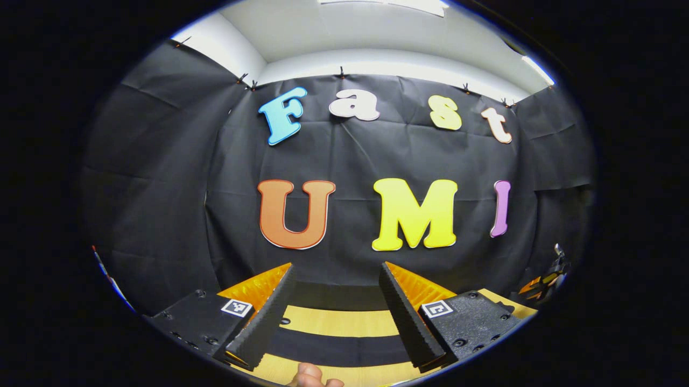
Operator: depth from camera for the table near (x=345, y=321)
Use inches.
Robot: 17.7
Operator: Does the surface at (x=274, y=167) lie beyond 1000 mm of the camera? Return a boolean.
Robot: False
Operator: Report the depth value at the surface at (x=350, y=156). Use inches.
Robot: 22.0
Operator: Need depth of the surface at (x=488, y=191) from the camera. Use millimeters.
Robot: 485
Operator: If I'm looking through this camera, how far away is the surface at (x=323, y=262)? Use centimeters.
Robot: 50.6
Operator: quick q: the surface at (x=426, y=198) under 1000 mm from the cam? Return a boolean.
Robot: True
